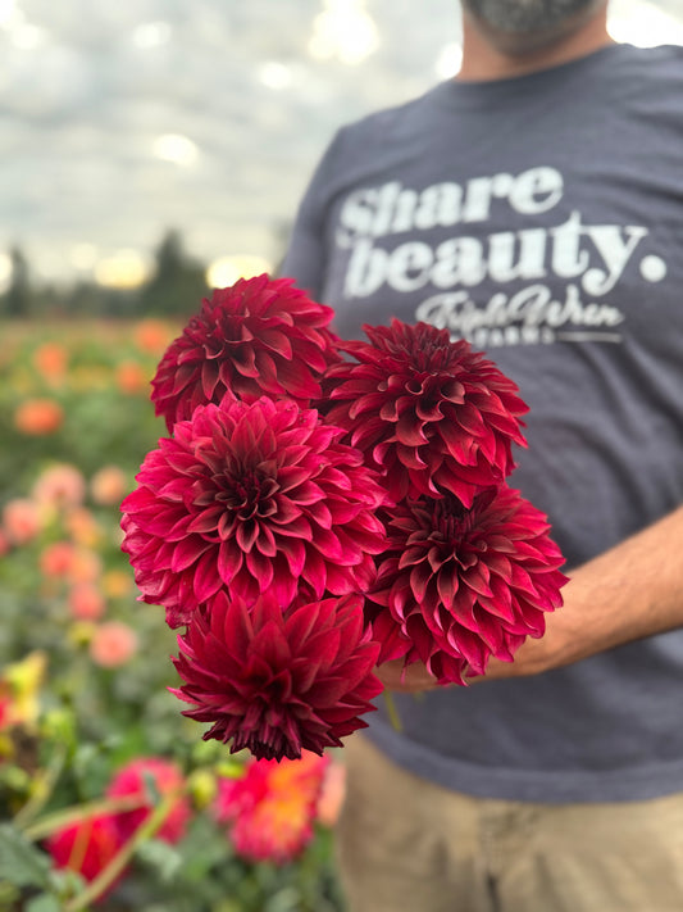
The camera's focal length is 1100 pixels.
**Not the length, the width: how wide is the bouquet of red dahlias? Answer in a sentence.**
The width across the bouquet of red dahlias works out to 25.0 cm.

